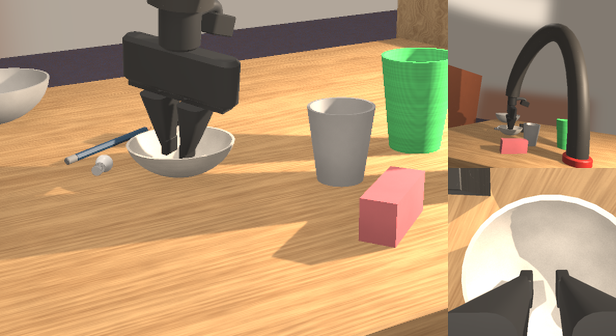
The actual distance between the bowl located at (551,247) and pixel (457,205) is close to 8.2 cm.
From the viewpoint of this photo, pixel (614,310) is 6.0 cm away.
The range from the camera to the bowl located at (551,247) is 14.0 cm.
From where the picture was taken, pixel (602,198) is about 12.9 cm away.
